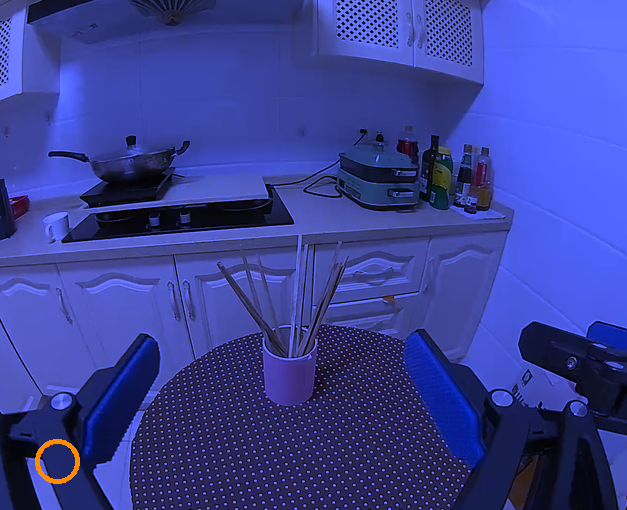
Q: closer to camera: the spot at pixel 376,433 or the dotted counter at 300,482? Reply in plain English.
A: It looks like the dotted counter at 300,482 is nearer.
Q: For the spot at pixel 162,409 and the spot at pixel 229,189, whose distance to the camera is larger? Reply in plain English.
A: The spot at pixel 229,189 is farther.
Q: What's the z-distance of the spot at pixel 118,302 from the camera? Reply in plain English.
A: 0.830 m.
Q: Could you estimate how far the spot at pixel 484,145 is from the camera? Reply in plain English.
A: Roughly 1.163 m from the viewpoint.
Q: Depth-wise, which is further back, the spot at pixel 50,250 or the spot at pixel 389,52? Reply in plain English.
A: The spot at pixel 389,52 is further.
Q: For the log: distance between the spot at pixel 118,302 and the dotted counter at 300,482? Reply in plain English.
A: Around 0.780 m.
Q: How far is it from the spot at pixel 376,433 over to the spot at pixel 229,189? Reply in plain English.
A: Estimated: 0.846 m.
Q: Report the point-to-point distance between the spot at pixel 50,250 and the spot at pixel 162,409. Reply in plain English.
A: I'd say 0.683 m.
